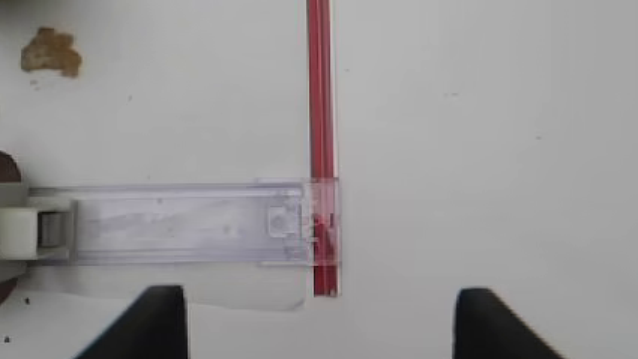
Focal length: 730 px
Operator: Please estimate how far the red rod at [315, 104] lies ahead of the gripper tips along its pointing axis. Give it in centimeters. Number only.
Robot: 20.6
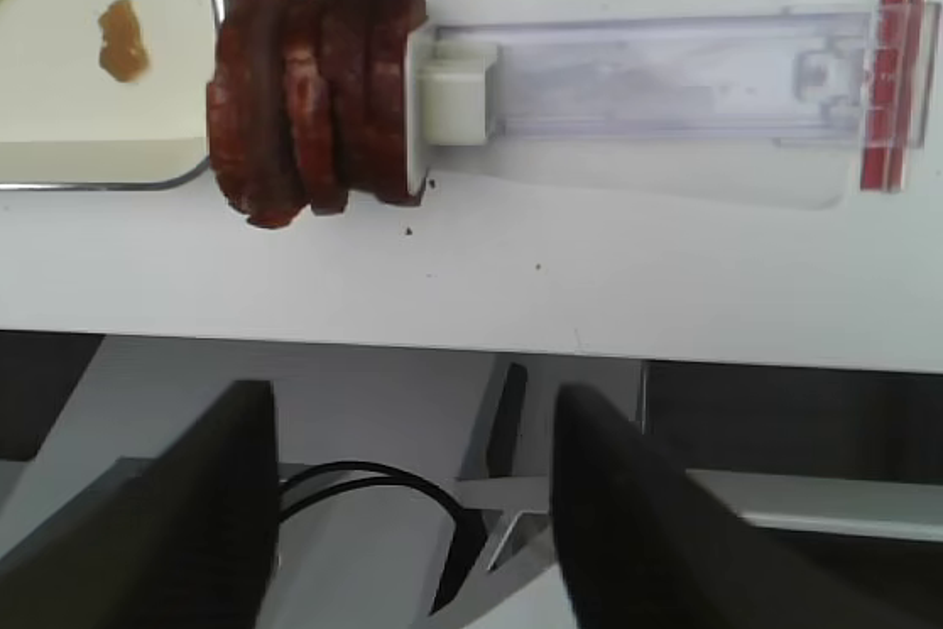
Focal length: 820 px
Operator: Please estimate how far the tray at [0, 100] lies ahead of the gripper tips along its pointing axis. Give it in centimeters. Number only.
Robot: 16.9
